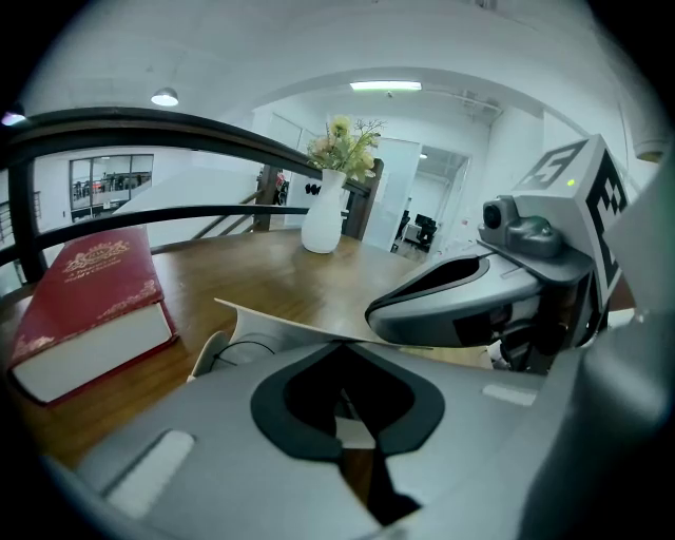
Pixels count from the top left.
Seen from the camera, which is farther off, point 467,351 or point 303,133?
point 303,133
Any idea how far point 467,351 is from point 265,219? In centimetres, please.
243.5
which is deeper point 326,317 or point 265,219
point 265,219
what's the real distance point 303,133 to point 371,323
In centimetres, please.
437.4
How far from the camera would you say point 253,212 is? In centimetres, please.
49.3
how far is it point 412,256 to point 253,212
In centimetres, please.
416.6
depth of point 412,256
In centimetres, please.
399.4
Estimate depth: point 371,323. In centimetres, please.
10.5
